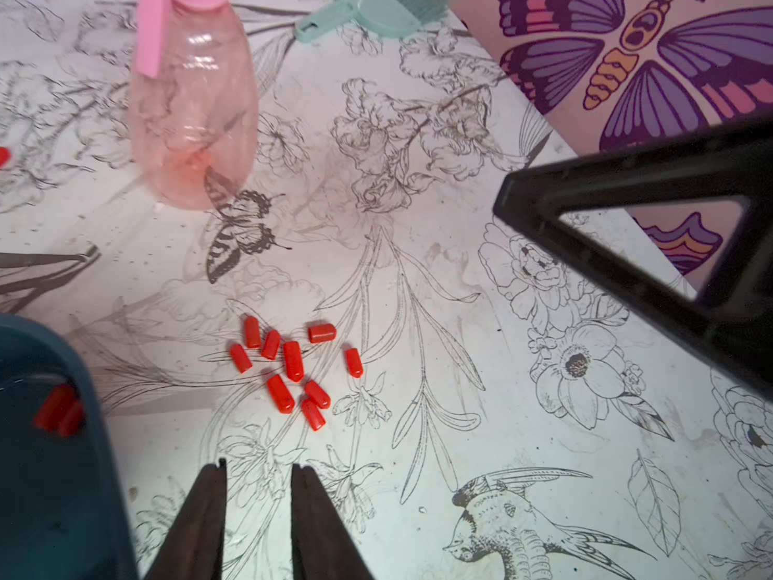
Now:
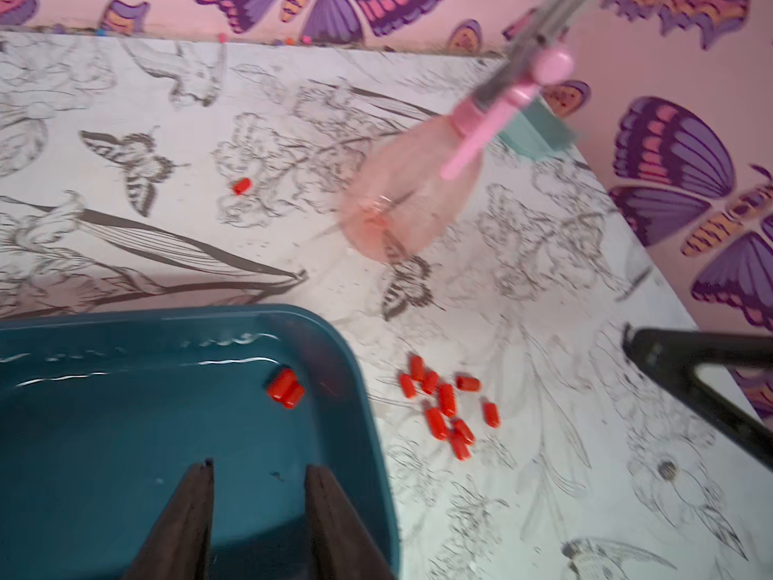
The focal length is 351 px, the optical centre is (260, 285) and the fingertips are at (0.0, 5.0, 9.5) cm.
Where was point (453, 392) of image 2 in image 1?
[300, 349]
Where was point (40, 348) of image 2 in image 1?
out of view
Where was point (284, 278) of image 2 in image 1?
[65, 264]
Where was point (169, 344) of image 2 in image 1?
out of view
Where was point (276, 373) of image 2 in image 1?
[45, 396]
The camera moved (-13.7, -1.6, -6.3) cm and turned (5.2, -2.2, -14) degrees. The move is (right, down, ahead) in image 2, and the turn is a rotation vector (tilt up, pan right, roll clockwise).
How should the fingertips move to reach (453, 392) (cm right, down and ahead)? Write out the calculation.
In image 1: (300, 349)
Lens distortion: small
With the camera's turn undone = (300, 349) rotated by (-5.2, 2.2, 14) degrees = (294, 392)
Disparity in x = 294 - 453 = -159 px
Pixels from centre = 294 - 260 = 34 px
Depth = (focal length · move right - pixels from centre · move ahead) / disparity = (351 · (-13.7) - 34 · (-6.3)) / (-159) = (-4808.7 - (-214.2)) / (-159) = -4594.5 / (-159) = 28.9 cm
Right of the camera ≈ 16.0 cm
Down from the camera ≈ 8.3 cm
From the fingertips = (right, down, depth) - fingertips = (16.0, 8.3, 28.9) - (0.0, 5.0, 9.5) = (16.0, 3.3, 19.4) cm
Would closing now pinch that exact spot? no
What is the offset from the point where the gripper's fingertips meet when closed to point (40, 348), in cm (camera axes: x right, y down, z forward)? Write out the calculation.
In image 1: out of view, so can't triangulate
Estimated depth ≈ 20.5 cm
Right of the camera ≈ -12.8 cm
Down from the camera ≈ 3.4 cm
From the fingertips = (right, down, depth) - fingertips = (-12.8, 3.4, 20.5) - (0.0, 5.0, 9.5) = (-12.8, -1.6, 11.0) cm
Would closing now pinch that exact spot? no
